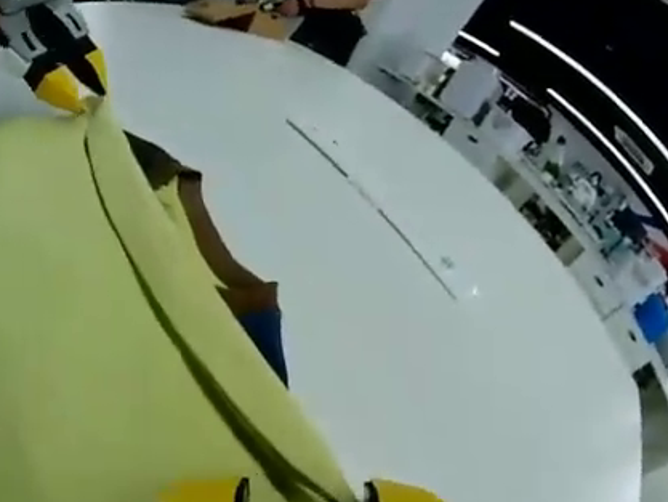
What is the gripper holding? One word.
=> Fabric
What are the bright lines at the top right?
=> They are long ceiling lights.
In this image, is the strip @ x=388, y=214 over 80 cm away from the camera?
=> No.
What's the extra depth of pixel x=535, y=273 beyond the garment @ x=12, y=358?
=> Approximately 40.6 cm.
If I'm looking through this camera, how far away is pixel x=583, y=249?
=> Approximately 165.5 cm.
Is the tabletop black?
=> No, the tabletop is white.
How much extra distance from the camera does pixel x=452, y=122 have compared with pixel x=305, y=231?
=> Approximately 181.0 cm.
